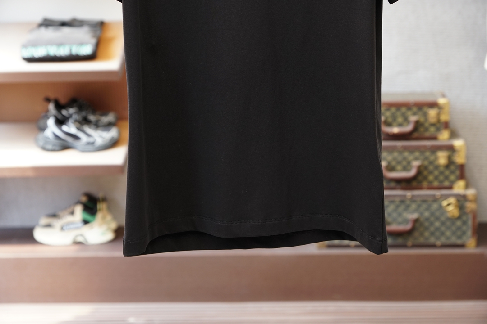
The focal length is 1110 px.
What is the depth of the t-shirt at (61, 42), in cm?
400.1
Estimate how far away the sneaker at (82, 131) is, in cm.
405.1
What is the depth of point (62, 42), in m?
3.98
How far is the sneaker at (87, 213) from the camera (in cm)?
406.9
